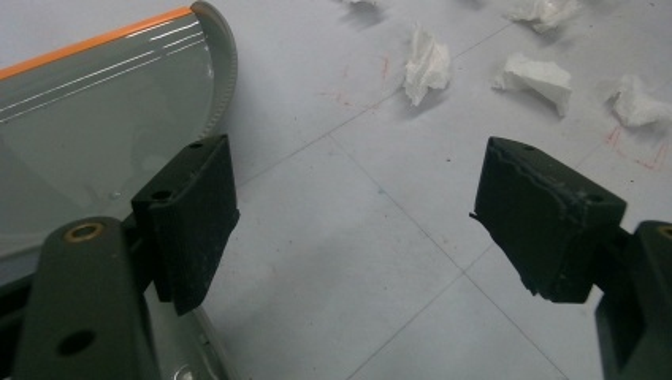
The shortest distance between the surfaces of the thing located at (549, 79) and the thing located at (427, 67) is 29 mm.
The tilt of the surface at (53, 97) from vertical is 84 degrees.
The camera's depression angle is 60 degrees.
